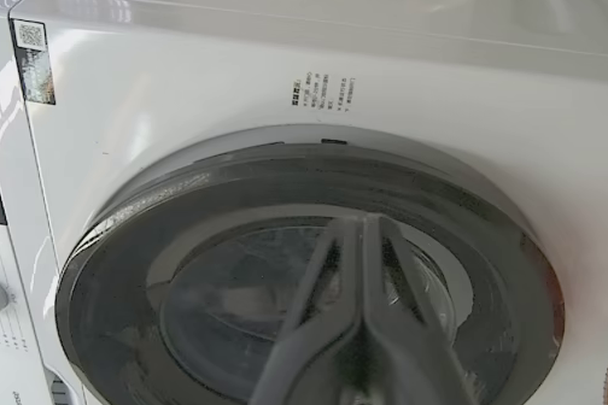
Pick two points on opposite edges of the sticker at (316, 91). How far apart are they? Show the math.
Real size ≈ 4.8 cm
Endpoints: (292, 90), (354, 93)
Size in the image = √((354 − 292)² + (93 − 90)²) = 62 px
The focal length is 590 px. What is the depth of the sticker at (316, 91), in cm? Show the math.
Depth = focal length × real size / size in the image = 590 × 4.8 / 62 = 45.7 cm
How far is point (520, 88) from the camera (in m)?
0.463
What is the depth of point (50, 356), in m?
0.645
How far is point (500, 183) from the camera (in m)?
0.512
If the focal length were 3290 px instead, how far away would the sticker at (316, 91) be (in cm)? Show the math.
Depth = focal length × real size / size in the image = 3290 × 4.8 / 62 = 254.7 cm
